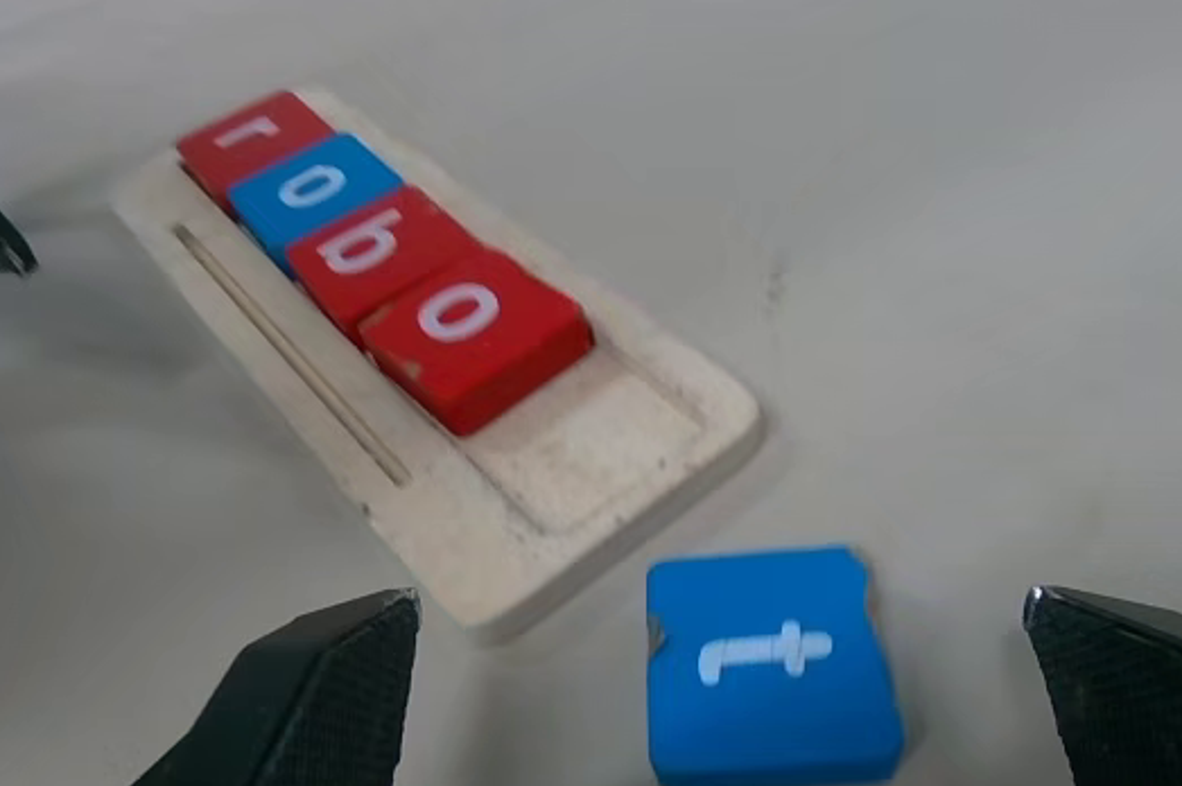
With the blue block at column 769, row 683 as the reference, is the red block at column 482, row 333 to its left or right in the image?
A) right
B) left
B) left
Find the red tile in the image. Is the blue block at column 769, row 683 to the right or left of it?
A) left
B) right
B) right
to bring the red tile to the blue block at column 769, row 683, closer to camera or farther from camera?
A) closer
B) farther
A) closer
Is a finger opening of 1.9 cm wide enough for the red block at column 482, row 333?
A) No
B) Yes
A) No
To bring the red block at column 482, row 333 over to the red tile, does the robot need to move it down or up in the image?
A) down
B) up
B) up
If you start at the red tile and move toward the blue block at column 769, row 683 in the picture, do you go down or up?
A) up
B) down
B) down
